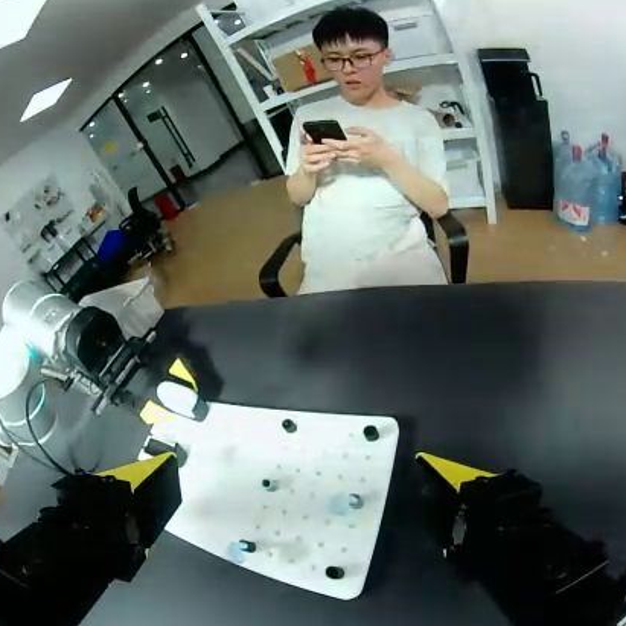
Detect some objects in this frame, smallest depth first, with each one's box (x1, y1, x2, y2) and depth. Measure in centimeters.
1. white pegboard: [152, 404, 399, 600], 25.5 cm
2. black office chair: [259, 213, 469, 299], 72.6 cm
3. white plastic bin: [446, 151, 483, 198], 154.5 cm
4. black office chair: [119, 187, 163, 256], 316.9 cm

